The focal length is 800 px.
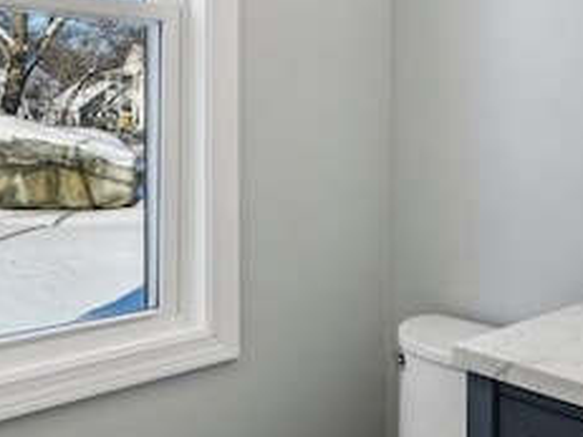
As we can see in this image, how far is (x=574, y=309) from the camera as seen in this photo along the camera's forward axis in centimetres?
135

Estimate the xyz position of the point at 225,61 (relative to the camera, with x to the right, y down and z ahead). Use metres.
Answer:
(-0.13, -0.34, 1.77)

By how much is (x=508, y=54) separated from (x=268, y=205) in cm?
65

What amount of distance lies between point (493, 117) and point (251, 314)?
2.30 feet

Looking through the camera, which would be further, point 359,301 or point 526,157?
point 359,301

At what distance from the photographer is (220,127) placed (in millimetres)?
1785

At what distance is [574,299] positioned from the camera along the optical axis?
1.67m

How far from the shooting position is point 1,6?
1.58 m

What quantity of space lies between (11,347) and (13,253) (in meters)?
0.17

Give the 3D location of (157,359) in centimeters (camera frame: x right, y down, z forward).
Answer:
(-25, 27, 176)

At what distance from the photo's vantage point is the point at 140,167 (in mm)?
1814

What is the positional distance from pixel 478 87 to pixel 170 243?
76 cm

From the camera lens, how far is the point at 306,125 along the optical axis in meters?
1.94

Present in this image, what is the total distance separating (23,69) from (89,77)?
12 cm

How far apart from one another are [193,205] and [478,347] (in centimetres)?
83

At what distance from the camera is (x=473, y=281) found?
1902 mm

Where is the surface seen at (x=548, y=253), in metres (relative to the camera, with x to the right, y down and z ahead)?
(0.56, 0.08, 1.71)

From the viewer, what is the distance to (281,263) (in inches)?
76.3

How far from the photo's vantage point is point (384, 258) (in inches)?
84.2

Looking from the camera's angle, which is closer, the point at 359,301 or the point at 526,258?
the point at 526,258

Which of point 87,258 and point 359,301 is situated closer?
point 87,258
